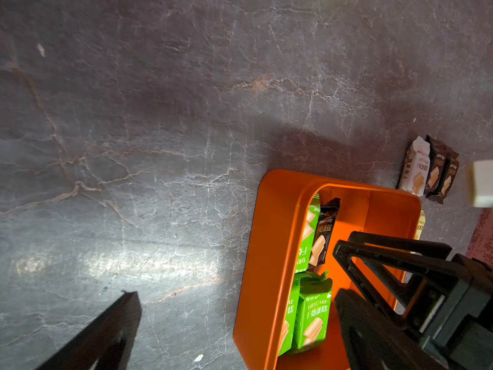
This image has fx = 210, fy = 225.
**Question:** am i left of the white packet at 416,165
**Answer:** Yes.

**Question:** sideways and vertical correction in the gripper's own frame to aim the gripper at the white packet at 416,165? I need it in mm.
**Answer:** Right by 264 millimeters; down by 28 millimeters.

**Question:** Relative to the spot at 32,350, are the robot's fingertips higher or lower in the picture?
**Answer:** Higher.

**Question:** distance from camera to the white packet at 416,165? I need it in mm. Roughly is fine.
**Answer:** 307 millimeters.

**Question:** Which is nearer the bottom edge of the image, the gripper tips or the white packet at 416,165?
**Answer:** The gripper tips.

